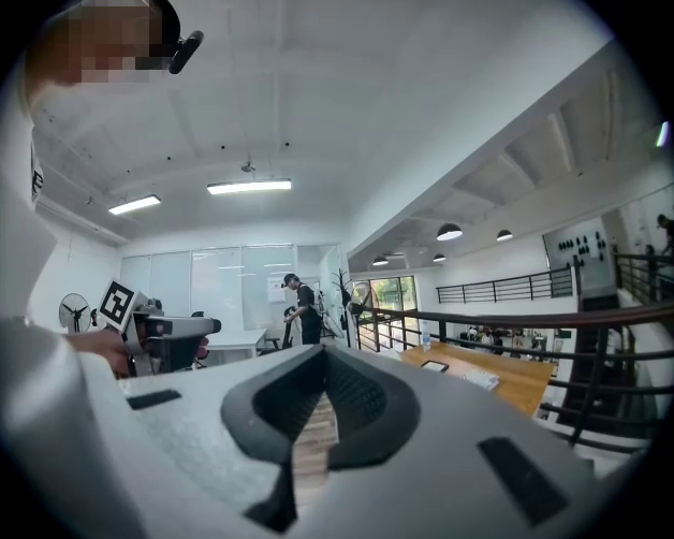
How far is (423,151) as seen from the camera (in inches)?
50.25

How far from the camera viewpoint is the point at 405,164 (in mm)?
1560

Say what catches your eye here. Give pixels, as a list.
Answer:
- table (507, 385)

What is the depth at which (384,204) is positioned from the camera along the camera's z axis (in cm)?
205.4

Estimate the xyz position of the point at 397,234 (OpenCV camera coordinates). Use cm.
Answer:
(227.2, -129.8, 582.5)

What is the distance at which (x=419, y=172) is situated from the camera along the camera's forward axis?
1.387m

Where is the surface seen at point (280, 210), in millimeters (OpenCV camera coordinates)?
(-1149, -1205, 3103)

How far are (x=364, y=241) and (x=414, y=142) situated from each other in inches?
65.85

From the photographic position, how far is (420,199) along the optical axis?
149.7cm

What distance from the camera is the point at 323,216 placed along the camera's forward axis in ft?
11.079

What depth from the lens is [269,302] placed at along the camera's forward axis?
2890 mm

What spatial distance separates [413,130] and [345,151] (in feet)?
4.779

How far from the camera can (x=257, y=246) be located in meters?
2.910

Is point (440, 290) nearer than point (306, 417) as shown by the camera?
No

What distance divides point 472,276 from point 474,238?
1525mm

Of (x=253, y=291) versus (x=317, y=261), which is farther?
(x=317, y=261)

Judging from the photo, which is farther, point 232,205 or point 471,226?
point 471,226

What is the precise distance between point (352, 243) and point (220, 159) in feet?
9.432
